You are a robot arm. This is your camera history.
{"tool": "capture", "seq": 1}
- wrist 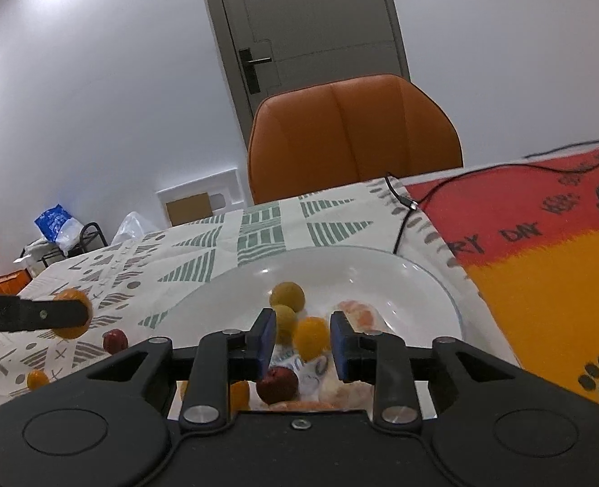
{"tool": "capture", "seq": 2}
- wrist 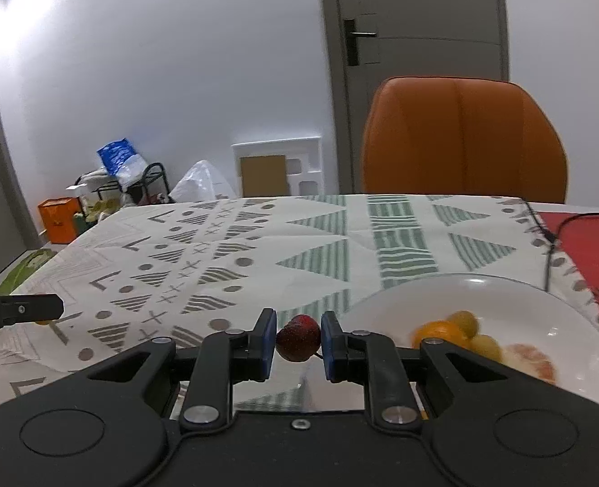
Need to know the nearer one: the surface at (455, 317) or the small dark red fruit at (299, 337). The small dark red fruit at (299, 337).
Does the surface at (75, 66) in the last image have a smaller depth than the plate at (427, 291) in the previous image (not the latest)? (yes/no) No.
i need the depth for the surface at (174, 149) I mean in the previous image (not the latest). Approx. 1649 millimeters.
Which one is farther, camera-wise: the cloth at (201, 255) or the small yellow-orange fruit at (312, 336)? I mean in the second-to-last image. The cloth.
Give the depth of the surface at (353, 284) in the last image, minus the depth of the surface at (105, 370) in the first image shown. 237 millimeters.
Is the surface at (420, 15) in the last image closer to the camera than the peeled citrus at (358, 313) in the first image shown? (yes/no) No.
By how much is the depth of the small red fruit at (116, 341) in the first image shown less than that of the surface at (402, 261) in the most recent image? 59 millimeters.
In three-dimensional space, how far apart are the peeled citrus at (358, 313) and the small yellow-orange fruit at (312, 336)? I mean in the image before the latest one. Approx. 35 millimeters.
